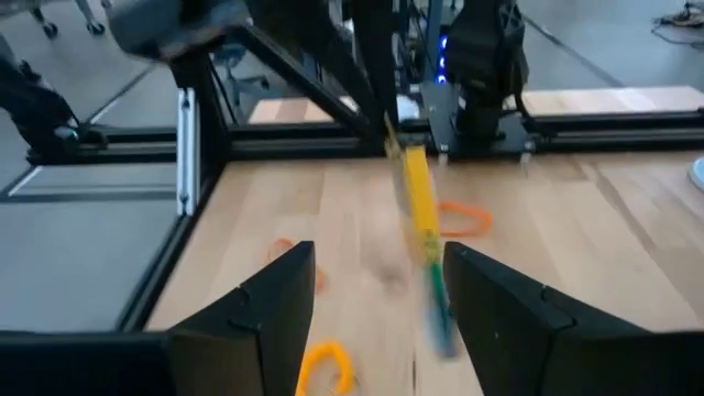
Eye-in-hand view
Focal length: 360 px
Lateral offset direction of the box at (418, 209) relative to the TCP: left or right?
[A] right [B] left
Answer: A
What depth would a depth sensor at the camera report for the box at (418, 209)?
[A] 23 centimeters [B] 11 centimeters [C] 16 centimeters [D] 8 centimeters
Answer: C
